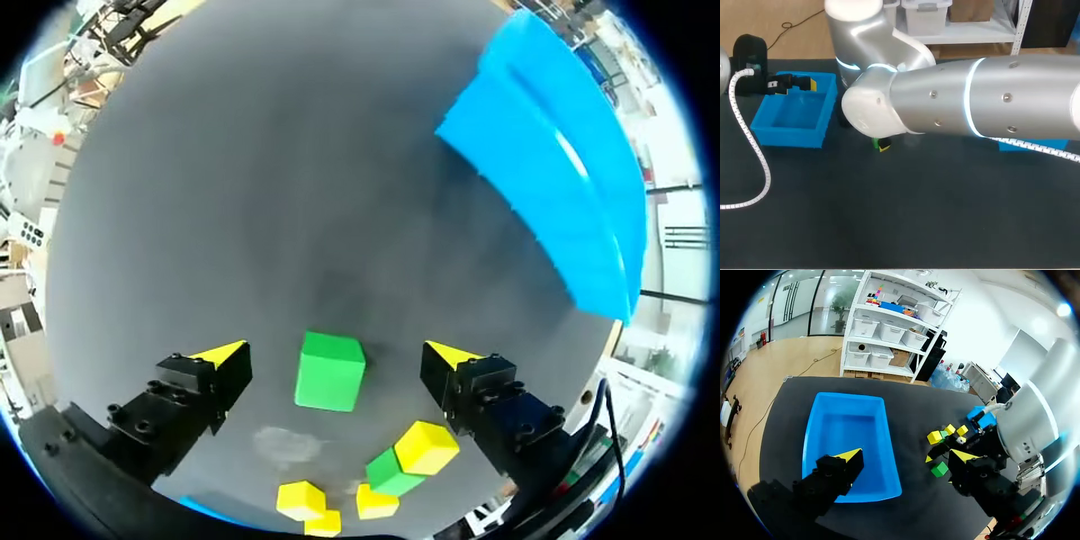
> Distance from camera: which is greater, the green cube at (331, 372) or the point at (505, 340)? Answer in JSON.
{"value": "point at (505, 340)"}
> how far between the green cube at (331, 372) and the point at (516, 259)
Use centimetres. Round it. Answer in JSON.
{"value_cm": 13}
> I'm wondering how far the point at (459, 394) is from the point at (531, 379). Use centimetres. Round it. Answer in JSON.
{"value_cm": 14}
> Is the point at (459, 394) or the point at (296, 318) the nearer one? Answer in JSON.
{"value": "point at (459, 394)"}
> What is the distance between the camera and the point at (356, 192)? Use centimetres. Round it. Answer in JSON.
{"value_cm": 12}
